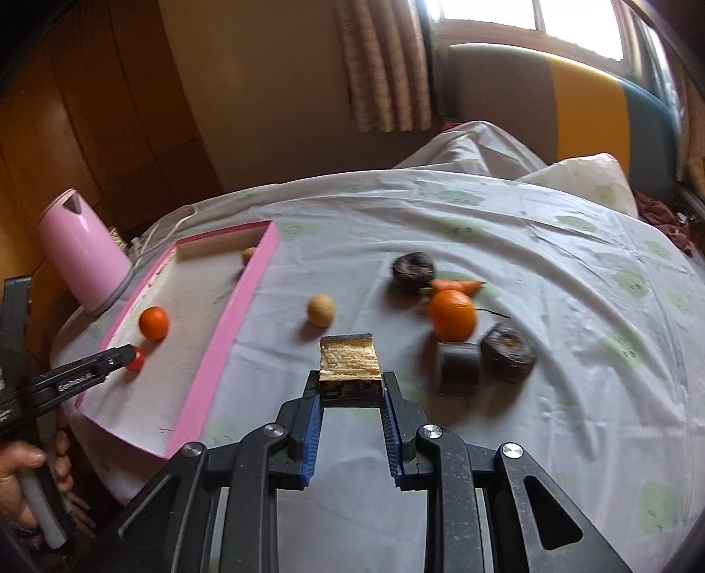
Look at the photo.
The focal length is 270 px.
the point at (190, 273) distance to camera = 33.8 cm
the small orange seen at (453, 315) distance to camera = 18.2 cm
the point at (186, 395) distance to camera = 20.2 cm
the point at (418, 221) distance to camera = 31.9 cm
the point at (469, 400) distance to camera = 16.5 cm
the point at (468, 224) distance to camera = 29.2 cm
